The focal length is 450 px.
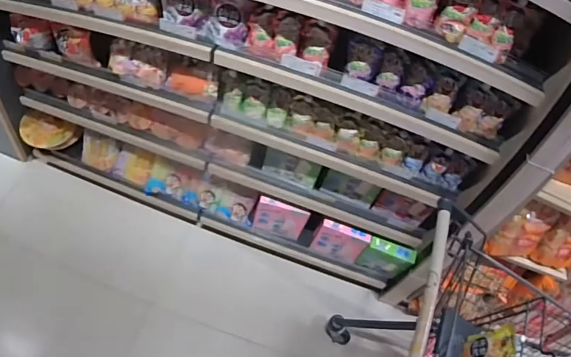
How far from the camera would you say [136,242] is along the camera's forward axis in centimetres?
169.1

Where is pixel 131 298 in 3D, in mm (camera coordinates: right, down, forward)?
(-556, 457, 1592)

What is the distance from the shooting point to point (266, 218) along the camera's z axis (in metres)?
1.633

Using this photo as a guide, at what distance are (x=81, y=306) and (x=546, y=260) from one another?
165.2 centimetres

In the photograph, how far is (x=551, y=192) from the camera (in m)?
1.059

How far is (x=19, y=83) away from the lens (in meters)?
1.459

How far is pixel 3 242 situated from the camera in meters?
1.527

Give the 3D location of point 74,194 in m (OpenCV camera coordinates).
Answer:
(-0.862, 0.075, 1.728)

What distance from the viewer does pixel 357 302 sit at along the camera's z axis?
69.55 inches

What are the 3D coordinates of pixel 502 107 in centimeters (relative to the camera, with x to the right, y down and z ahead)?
(55.2, -15.8, 102.4)

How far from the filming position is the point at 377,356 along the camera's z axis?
1.654m

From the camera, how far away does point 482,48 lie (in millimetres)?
899

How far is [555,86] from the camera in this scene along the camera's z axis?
0.897 metres
